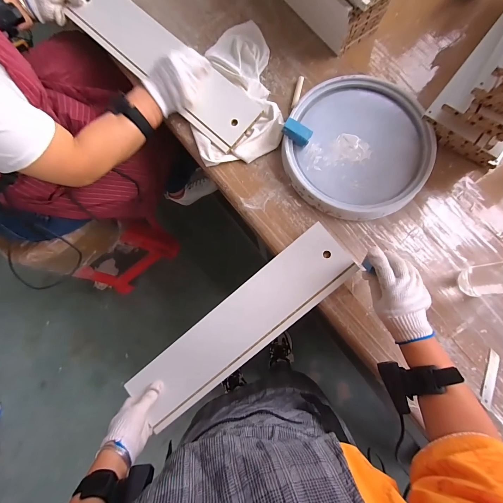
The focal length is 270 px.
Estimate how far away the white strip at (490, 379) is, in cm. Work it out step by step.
Opposite edges: (495, 352), (484, 406)
True size ≈ 10.1 cm
Apparent size = √((495 − 484)² + (406 − 352)²) = 55 px
Distance = focal length × true size ÷ apparent size = 270 × 10.1 ÷ 55 = 49.6 cm
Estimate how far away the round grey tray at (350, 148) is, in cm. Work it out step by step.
Opposite edges: (281, 148), (437, 148)
True size ≈ 32.2 cm
Apparent size = 437 − 281 = 156 px
Distance = focal length × true size ÷ apparent size = 270 × 32.2 ÷ 156 = 55.7 cm
